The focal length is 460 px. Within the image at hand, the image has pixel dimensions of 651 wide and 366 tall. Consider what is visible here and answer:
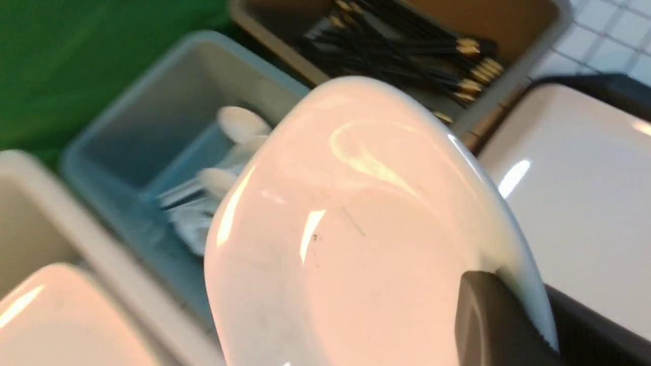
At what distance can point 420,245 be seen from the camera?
0.458 feet

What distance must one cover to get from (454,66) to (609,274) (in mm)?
268

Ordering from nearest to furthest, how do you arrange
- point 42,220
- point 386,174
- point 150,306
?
point 386,174, point 150,306, point 42,220

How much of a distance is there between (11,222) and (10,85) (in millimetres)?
123

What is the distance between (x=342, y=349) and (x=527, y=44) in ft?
1.450

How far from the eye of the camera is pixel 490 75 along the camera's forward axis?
0.506 metres

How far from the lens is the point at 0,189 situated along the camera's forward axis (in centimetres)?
39.6

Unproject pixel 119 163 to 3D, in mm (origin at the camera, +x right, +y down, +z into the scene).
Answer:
(-220, -27, 488)

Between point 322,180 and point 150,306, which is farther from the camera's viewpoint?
point 150,306

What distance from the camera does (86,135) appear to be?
1.500 ft

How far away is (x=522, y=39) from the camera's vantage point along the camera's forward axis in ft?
1.631

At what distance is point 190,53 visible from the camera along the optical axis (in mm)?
484

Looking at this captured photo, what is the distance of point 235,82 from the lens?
0.521 metres

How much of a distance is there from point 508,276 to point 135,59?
44.9 centimetres

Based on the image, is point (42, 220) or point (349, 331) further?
point (42, 220)

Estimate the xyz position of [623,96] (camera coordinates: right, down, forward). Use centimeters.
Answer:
(29.0, -9.1, 45.2)

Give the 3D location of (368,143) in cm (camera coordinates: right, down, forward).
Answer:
(1.2, -1.4, 13.7)

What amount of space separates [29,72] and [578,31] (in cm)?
55.6

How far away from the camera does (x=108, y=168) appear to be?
0.478 m

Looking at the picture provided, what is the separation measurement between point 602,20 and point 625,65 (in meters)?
0.065

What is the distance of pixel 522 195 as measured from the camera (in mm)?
445

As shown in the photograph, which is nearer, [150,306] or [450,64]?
[150,306]

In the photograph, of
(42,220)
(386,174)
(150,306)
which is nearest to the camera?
(386,174)
